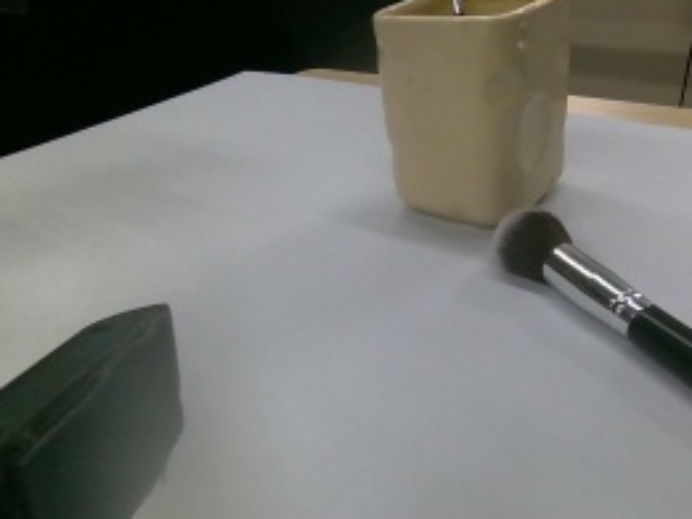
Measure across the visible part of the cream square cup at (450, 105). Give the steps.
Real size: about 9.7 cm
Endpoints: (383, 105), (566, 105)
Size in pixels = 566 - 383 = 183 px
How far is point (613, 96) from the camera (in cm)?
148.4
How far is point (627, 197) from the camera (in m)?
0.327
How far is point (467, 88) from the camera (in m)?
0.268
